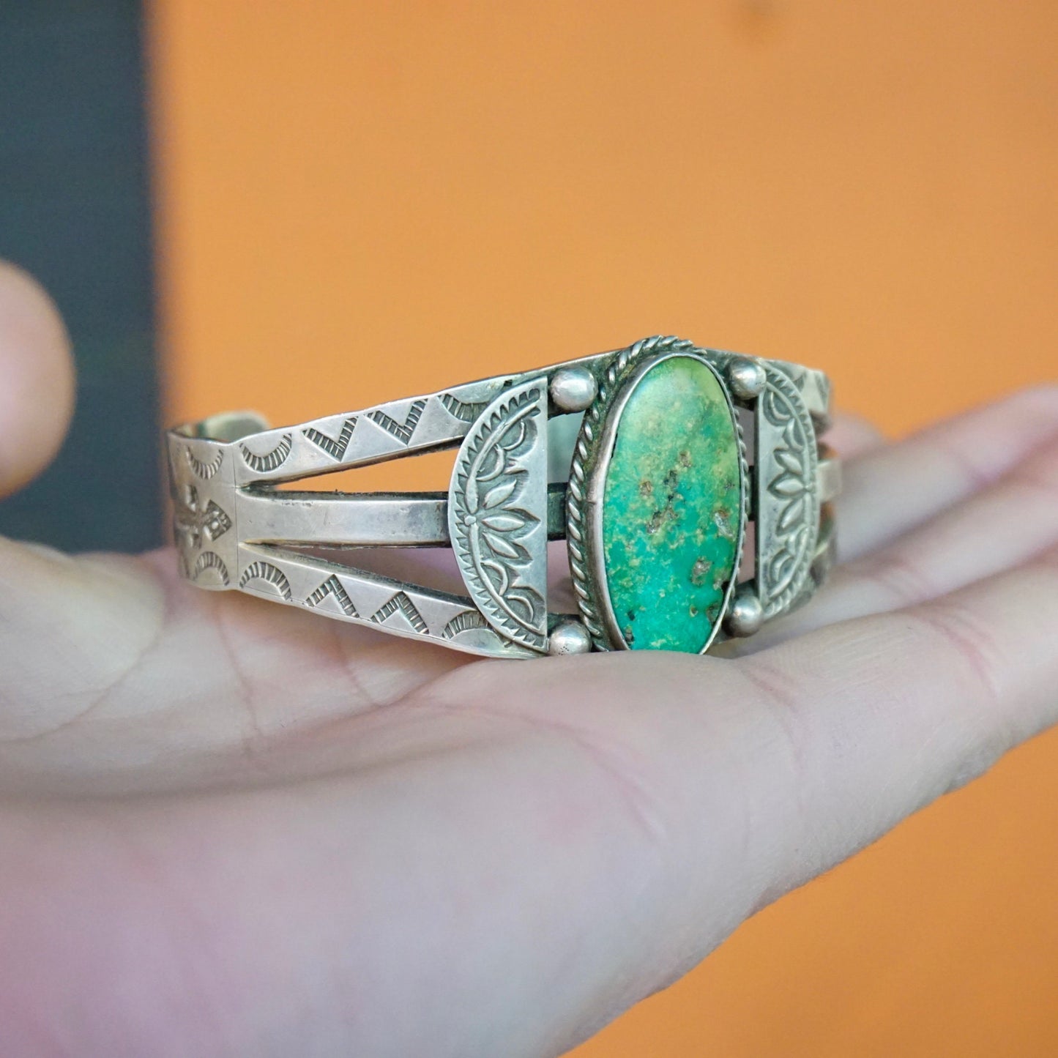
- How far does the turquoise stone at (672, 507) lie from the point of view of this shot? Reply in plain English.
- The depth is 0.141 m.
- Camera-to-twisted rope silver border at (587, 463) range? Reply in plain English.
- Around 0.137 m.
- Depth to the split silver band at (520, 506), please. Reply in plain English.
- 0.137 m.
